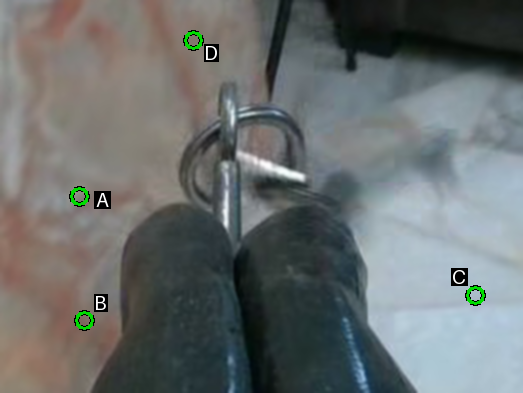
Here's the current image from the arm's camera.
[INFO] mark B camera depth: 62.3 cm
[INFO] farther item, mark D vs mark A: mark D
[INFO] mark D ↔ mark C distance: 58.4 cm
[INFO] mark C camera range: 101.3 cm
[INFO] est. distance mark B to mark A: 12.5 cm
